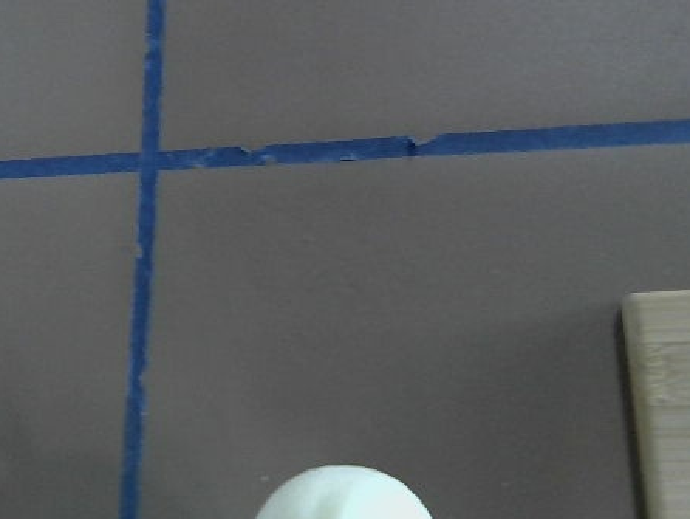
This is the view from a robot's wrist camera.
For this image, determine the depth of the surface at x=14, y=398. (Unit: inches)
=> 13.4 inches
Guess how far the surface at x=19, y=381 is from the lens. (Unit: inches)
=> 13.5 inches
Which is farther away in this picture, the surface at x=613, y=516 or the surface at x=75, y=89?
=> The surface at x=75, y=89
